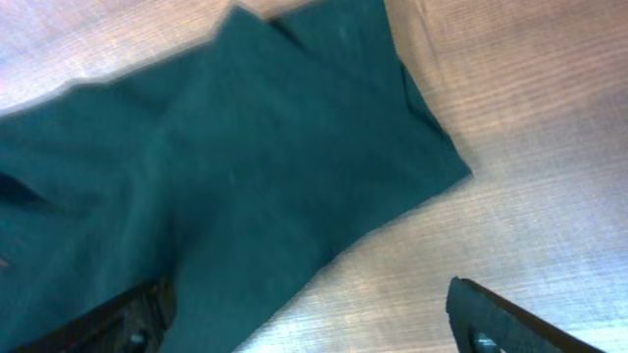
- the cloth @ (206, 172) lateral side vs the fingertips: left
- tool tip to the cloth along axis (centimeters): 10.0
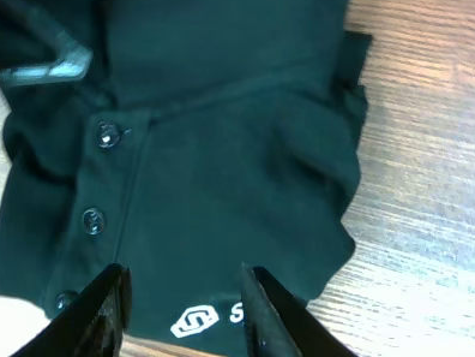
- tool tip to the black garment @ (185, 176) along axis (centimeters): 9.0
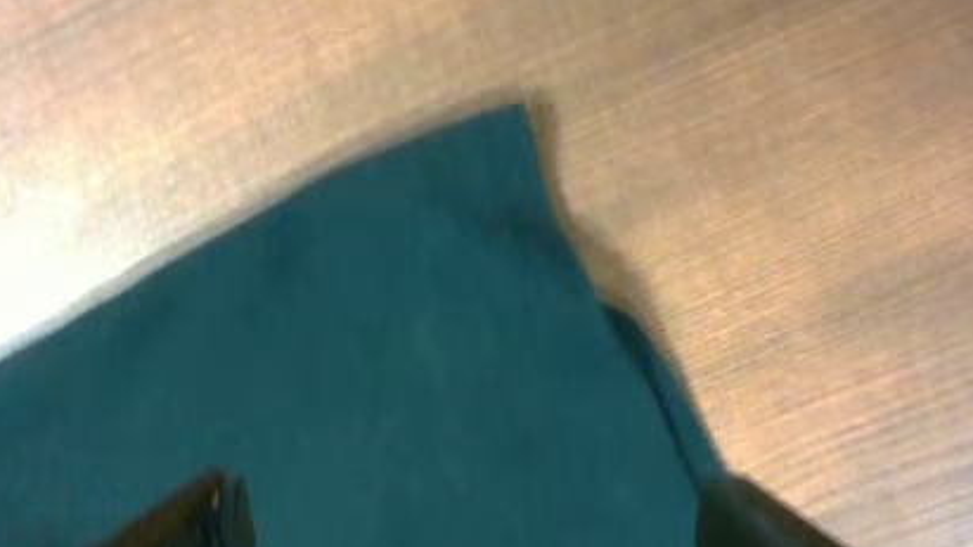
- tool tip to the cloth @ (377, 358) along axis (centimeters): 14.5
